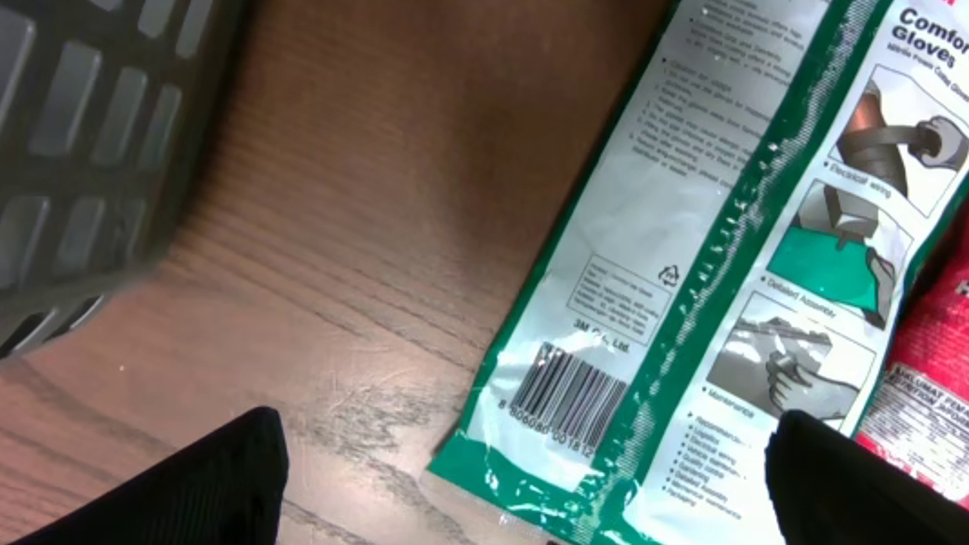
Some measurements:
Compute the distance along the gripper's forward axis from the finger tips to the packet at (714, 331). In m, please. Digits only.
0.111

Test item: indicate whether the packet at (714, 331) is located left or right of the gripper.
right

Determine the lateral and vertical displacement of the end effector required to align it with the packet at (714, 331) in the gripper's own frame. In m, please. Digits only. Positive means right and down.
[0.072, 0.057]

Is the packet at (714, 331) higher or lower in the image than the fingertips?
higher

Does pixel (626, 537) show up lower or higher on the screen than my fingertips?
lower

